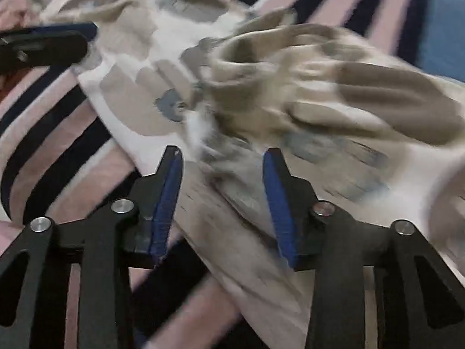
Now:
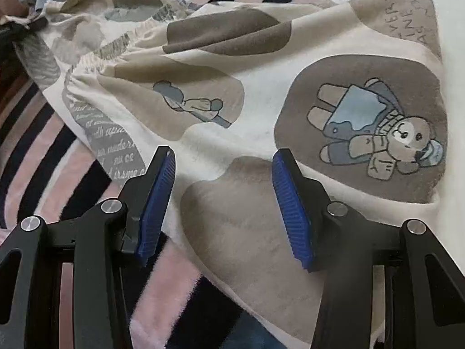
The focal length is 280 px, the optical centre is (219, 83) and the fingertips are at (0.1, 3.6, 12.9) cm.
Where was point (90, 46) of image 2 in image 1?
[140, 35]
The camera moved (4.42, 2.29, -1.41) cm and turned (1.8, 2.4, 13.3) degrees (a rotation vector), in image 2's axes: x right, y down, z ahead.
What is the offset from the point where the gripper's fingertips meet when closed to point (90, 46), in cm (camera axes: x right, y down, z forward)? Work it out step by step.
In image 1: (140, 35)
Lens distortion: too large to triangulate
Depth: about 30.9 cm
Right of the camera: about -15.5 cm
Down from the camera: about -4.5 cm
Offset = (right, down, depth) - fingertips = (-15.5, -4.5, 30.9) - (0.1, 3.6, 12.9) = (-15.6, -8.1, 18.0) cm
Would closing now pinch that exact spot? no
